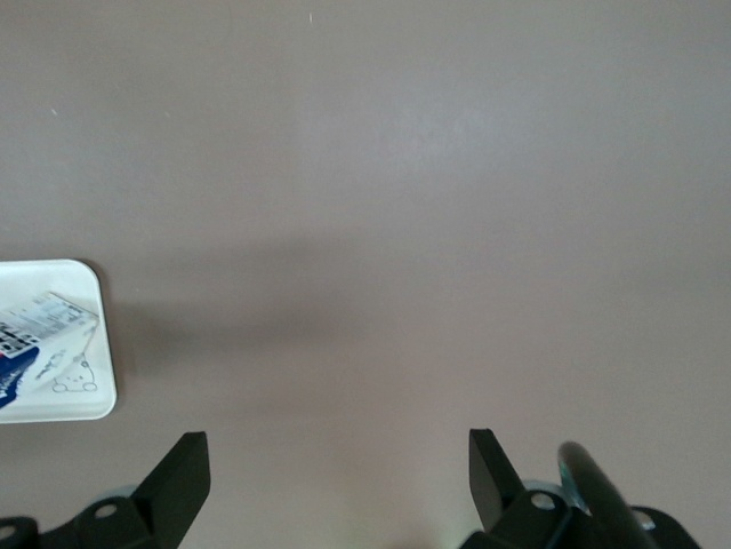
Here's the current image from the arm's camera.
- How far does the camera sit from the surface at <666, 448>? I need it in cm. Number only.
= 63.6
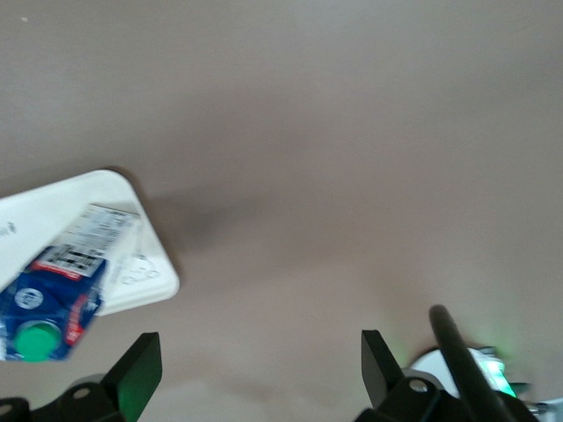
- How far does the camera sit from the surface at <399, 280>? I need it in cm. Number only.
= 54.9
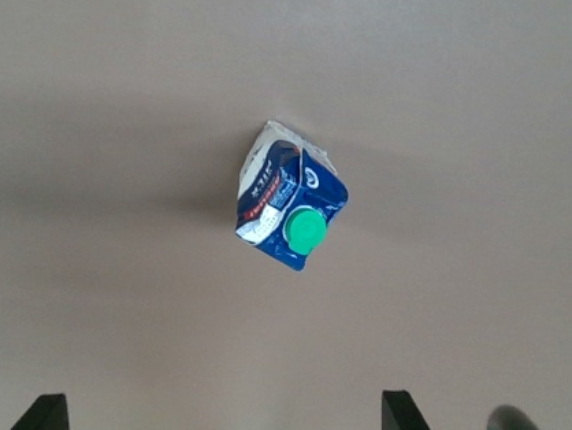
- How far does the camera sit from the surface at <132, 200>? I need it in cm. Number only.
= 60.1
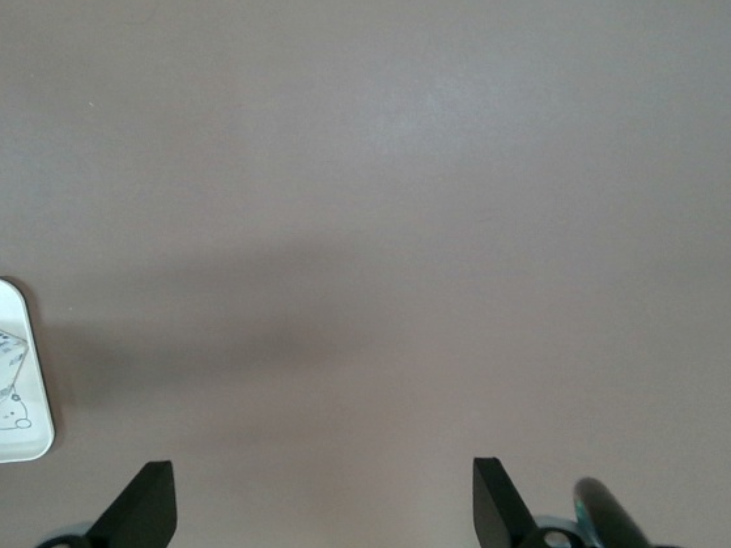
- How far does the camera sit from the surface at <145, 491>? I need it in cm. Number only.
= 12.8
